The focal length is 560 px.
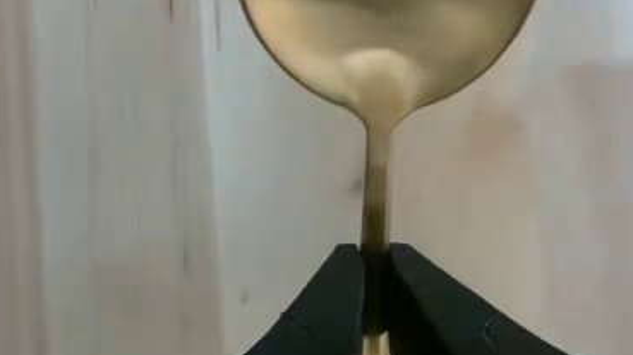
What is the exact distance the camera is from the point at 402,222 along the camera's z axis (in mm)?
154

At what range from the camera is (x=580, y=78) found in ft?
0.536

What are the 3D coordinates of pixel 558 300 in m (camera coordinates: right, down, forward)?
(0.069, 0.035, 0.156)

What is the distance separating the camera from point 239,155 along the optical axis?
152 mm

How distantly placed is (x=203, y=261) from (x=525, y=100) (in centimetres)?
10.2

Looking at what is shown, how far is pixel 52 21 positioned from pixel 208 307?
0.087 m

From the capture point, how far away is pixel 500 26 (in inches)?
3.94

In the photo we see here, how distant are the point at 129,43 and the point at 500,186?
0.361 ft

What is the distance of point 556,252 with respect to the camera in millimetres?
157

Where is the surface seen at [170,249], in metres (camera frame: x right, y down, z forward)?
(-0.038, 0.019, 0.148)

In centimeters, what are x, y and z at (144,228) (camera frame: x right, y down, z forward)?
(-4.5, 1.3, 14.8)

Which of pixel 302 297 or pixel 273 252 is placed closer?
pixel 302 297

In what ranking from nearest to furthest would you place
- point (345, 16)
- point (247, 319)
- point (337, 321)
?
1. point (337, 321)
2. point (345, 16)
3. point (247, 319)

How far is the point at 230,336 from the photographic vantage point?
14.7 cm

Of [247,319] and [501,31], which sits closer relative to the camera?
[501,31]

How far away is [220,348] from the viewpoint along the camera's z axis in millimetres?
146

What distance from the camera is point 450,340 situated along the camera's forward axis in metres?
0.070

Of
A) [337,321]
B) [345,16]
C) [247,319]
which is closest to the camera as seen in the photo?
[337,321]

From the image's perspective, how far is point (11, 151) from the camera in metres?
0.146

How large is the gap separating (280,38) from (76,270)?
88 mm

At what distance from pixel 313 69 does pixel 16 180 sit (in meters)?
0.093

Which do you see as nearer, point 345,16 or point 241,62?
point 345,16

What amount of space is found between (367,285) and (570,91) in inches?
4.13
